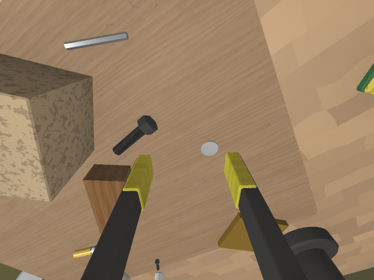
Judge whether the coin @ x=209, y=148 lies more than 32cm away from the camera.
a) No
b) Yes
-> a
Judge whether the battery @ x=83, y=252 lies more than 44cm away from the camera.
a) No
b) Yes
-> a
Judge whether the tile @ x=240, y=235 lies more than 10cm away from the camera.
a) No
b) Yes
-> b
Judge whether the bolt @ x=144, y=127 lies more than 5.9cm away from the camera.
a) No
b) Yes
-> b
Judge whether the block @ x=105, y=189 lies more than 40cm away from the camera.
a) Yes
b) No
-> b
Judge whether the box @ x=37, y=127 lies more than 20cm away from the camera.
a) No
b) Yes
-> a
